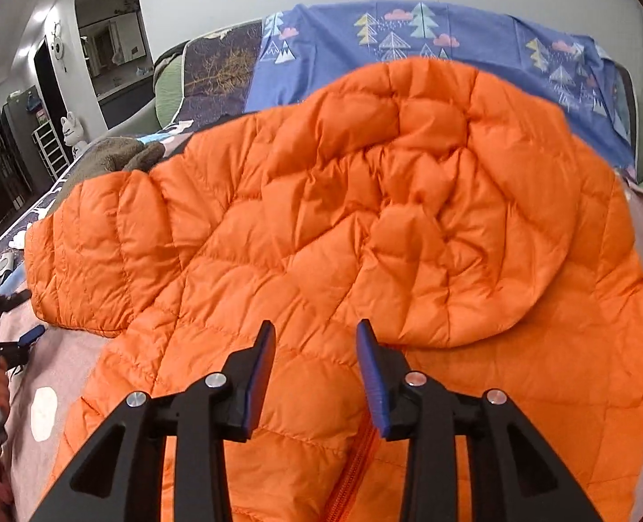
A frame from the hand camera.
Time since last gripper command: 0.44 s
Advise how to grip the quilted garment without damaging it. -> Pinch a fabric fold gently
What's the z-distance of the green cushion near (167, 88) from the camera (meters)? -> 1.023 metres
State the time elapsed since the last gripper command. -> 0.44 s
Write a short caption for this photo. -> Gripper poised over an orange puffer jacket
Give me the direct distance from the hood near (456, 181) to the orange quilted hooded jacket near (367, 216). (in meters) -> 0.065 metres
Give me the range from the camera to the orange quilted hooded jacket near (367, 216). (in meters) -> 0.185 metres
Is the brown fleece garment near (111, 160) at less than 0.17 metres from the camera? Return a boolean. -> False
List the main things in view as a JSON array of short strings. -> ["orange quilted jacket", "black gripper jaws", "blue cloth with tree print", "green cushion", "greyish-brown fabric item", "pink cloth with white spots"]
